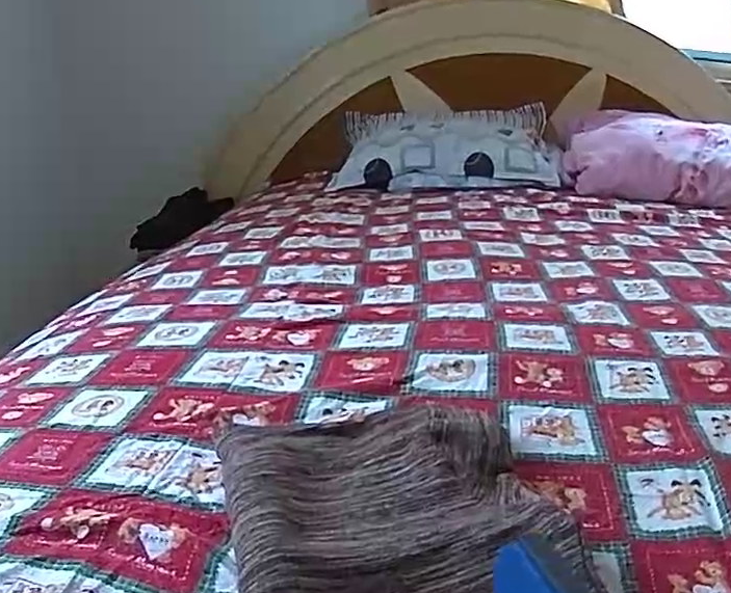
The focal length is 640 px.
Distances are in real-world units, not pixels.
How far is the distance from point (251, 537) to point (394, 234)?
0.92m

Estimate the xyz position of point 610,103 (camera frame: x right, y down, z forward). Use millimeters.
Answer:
(758, -580, 1760)

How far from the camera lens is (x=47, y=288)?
182.2cm

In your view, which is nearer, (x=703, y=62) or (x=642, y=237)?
(x=642, y=237)

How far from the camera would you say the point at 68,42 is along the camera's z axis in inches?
78.23

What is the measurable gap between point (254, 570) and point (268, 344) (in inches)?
16.43

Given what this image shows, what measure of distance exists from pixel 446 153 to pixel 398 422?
125.0 centimetres

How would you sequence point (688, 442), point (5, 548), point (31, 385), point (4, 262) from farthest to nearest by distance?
point (4, 262) → point (31, 385) → point (688, 442) → point (5, 548)

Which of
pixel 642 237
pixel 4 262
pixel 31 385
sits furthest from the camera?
pixel 4 262

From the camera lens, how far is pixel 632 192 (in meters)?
1.45

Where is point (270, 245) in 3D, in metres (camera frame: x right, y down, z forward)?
(-0.175, -0.096, 1.180)

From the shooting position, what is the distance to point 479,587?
340mm

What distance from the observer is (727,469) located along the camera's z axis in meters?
0.45

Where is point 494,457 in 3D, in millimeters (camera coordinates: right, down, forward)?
(97, 114, 449)

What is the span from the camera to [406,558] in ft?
1.15

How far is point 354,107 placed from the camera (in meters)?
1.90

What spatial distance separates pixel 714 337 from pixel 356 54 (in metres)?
1.45

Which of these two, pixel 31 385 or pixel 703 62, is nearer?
pixel 31 385

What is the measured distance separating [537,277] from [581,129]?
963 millimetres

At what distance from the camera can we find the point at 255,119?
1.96 meters

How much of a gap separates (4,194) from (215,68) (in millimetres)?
793

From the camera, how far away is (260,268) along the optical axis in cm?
104.9

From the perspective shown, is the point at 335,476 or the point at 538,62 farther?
the point at 538,62
